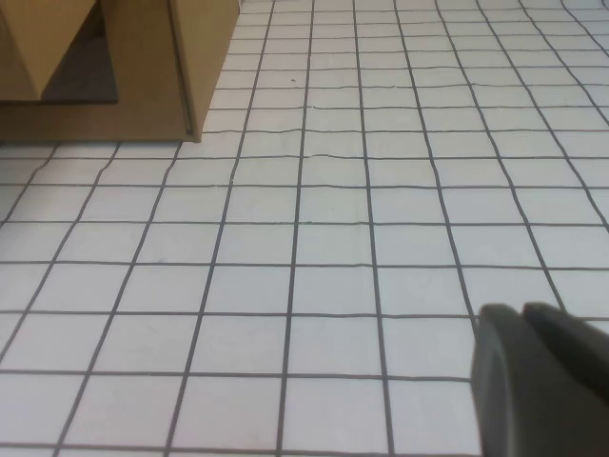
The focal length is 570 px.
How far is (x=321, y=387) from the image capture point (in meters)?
0.27

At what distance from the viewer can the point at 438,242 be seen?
0.35 m

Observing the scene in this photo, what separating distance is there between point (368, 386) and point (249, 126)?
265 millimetres

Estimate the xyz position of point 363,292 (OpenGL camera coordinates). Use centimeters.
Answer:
(3.7, -3.2, -31.9)

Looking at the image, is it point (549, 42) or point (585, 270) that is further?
point (549, 42)

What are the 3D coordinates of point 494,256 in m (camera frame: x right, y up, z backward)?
(0.116, -0.013, -0.338)

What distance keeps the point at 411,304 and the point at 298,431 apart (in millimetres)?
97

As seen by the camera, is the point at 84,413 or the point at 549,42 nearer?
the point at 84,413

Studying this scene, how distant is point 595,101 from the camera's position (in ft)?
1.58

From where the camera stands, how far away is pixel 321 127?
1.524 feet

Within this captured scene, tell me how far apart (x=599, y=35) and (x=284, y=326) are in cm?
49.7

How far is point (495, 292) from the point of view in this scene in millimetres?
315

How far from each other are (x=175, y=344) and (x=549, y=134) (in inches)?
12.75

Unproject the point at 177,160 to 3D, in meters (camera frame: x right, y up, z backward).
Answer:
(-0.090, 0.056, -0.432)

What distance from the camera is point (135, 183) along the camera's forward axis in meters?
0.41

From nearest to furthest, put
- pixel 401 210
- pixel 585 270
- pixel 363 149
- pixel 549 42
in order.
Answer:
pixel 585 270, pixel 401 210, pixel 363 149, pixel 549 42

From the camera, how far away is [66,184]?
1.350ft

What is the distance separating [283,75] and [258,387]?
351 mm

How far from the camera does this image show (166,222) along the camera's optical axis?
37.4 centimetres

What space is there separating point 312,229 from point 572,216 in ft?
0.54

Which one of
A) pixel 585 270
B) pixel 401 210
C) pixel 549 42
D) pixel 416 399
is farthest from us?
pixel 549 42

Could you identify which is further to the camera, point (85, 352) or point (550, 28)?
point (550, 28)

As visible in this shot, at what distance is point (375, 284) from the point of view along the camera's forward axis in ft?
1.06
